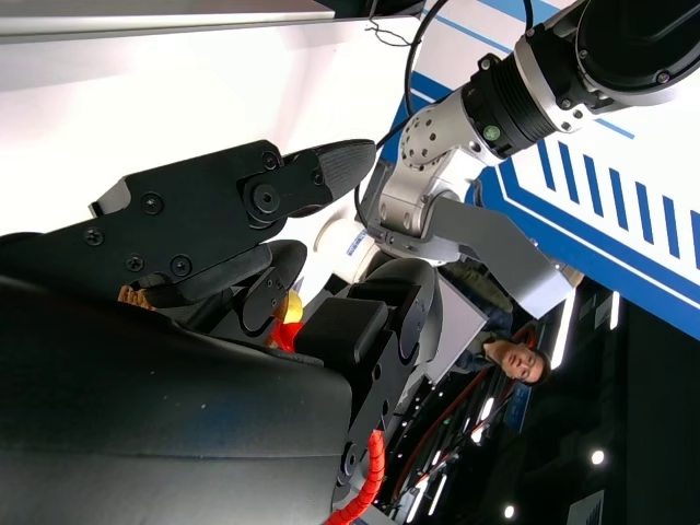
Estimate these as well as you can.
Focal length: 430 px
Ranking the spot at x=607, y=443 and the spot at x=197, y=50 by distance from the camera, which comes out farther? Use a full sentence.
For the spot at x=607, y=443 versus the spot at x=197, y=50, the deeper object is the spot at x=607, y=443.
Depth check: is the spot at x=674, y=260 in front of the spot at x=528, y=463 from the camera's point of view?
yes
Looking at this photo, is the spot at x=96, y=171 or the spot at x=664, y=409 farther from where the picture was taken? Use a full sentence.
Out of the spot at x=96, y=171 and the spot at x=664, y=409, the one further from the camera is the spot at x=664, y=409.
